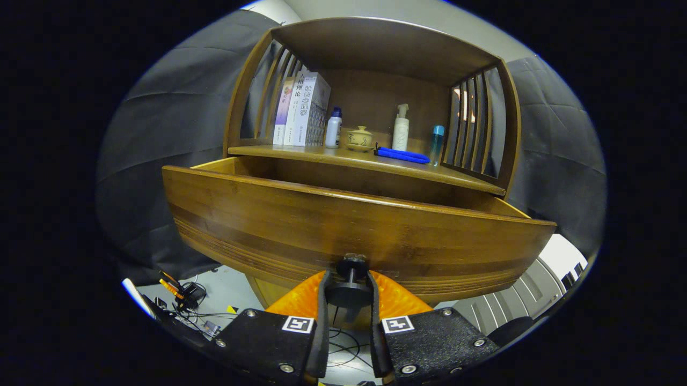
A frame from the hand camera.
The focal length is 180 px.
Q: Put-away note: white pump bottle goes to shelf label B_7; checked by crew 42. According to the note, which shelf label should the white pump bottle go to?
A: The white pump bottle should go to shelf label B_7.
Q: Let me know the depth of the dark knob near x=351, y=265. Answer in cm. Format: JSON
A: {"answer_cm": 13.4}
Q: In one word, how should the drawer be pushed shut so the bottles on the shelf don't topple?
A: Gently
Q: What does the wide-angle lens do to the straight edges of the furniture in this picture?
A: Makes them look curved
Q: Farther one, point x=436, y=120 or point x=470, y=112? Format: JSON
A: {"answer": "point x=436, y=120"}
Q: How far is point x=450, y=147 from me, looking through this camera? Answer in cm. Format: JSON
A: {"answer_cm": 48.9}
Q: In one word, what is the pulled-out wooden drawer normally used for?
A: Storage
